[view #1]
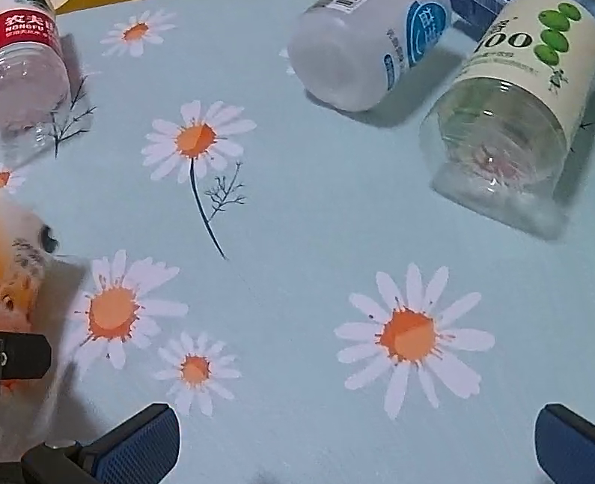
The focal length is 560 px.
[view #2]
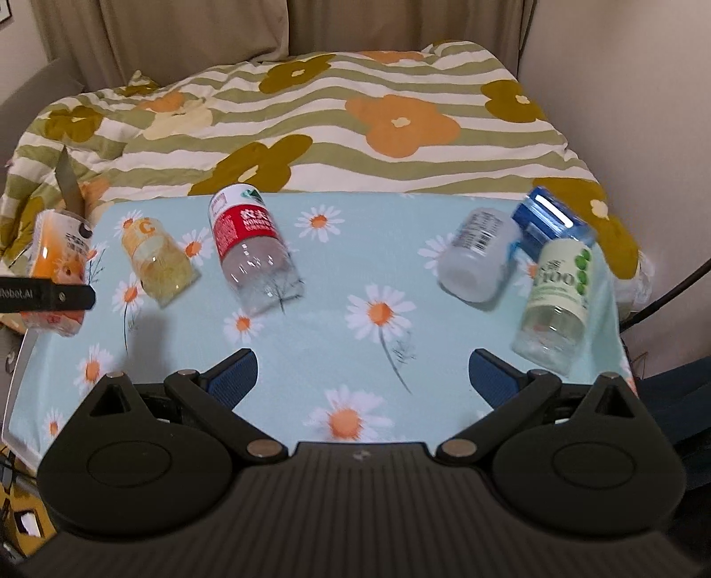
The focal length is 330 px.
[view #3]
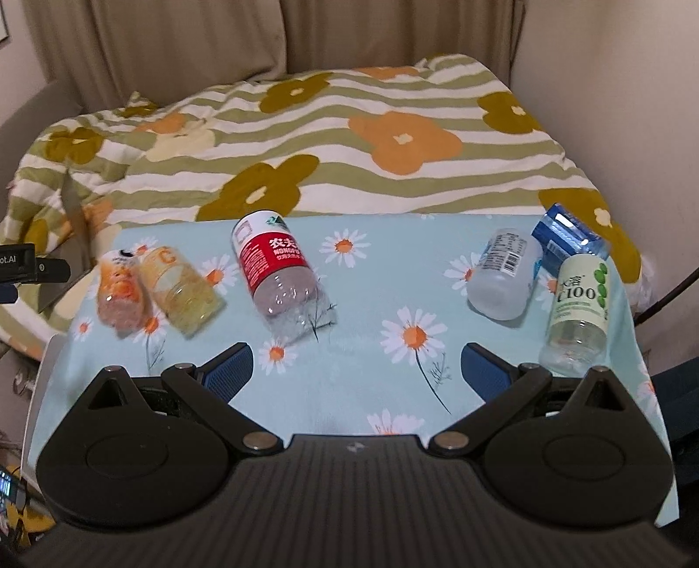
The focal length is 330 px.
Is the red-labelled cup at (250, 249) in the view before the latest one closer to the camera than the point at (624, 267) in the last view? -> yes
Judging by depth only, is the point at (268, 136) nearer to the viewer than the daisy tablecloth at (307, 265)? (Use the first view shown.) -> no
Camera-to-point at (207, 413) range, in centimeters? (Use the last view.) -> 6.4 cm
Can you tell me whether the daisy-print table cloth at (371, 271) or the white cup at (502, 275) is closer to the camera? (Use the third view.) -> the white cup
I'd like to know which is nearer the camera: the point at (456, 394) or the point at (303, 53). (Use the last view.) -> the point at (456, 394)
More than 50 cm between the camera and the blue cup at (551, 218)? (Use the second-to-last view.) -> no
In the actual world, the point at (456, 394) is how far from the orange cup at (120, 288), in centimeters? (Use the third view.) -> 34.7 cm
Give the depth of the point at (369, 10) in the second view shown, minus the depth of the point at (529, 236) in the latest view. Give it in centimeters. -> 72.4 cm
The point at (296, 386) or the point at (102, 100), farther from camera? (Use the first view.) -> the point at (102, 100)
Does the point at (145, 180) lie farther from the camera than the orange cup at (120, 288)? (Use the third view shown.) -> yes
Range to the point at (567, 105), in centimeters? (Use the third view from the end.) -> 20.7 cm
